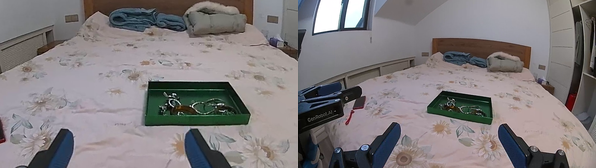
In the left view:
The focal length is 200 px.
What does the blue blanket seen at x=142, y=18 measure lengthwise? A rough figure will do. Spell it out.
forty-two centimetres
